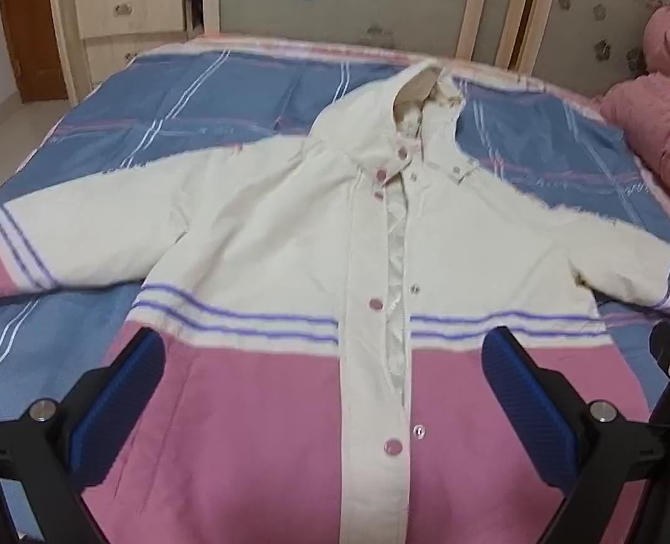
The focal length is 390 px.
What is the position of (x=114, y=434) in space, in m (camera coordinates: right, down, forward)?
(-0.053, 0.042, 0.078)

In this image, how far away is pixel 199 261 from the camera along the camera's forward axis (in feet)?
1.189

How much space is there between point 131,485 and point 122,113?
66.5cm

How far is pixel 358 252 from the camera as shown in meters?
0.448

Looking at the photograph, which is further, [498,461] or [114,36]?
[114,36]

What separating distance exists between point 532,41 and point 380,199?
3.035 feet

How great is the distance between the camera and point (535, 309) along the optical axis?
392 mm

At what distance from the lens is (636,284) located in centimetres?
41.2

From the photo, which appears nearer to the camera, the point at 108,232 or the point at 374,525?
the point at 374,525

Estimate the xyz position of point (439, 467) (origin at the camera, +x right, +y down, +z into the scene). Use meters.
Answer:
(0.087, 0.165, 0.286)

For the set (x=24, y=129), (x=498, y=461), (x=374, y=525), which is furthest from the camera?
(x=24, y=129)

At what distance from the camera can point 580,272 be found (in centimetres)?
42.0

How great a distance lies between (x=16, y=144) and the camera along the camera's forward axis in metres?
1.354

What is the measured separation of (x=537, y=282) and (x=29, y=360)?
0.554m

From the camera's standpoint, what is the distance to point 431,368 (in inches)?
13.86

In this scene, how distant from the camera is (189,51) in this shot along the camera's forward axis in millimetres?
852

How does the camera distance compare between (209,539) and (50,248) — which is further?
(50,248)

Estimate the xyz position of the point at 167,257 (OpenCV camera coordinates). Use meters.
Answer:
(-0.164, -0.011, 0.354)

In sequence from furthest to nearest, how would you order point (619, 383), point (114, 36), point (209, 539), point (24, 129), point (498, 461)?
point (24, 129)
point (114, 36)
point (619, 383)
point (498, 461)
point (209, 539)

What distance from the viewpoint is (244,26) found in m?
0.959

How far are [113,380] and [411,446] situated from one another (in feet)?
0.892

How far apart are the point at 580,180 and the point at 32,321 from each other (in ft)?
2.981

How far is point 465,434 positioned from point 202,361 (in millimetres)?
237
